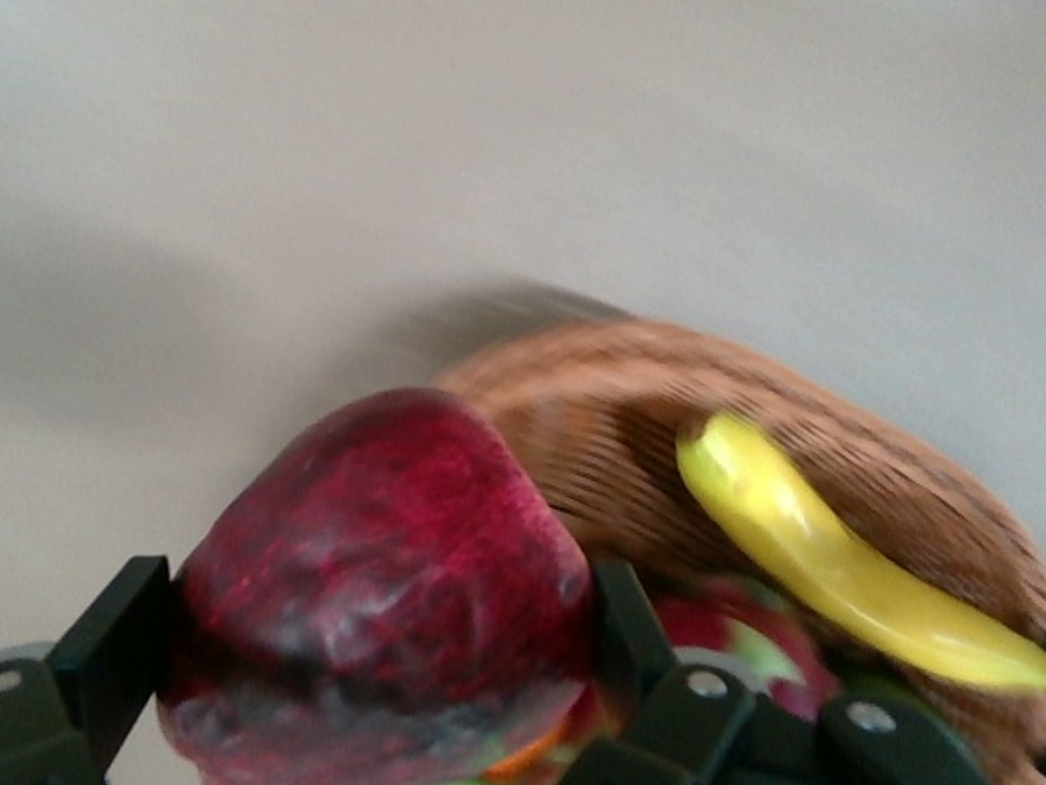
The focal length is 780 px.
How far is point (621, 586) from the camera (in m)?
0.138
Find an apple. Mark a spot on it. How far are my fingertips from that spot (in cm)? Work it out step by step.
Where the fingertips would meet: at (378, 608), depth ~ 16.4 cm
Apple: at (382, 578), depth ~ 12.3 cm
Forward = object depth - fingertip depth = 12.3 - 16.4 = -4.1 cm
Right of the fingertips ~ 0.3 cm
Down from the fingertips ~ -2.1 cm
Distance = sqrt(forward**2 + right**2 + down**2) = sqrt((-4.1)**2 + 0.3**2 + (-2.1)**2) = 4.6 cm
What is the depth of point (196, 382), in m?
0.323
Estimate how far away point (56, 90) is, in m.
0.298
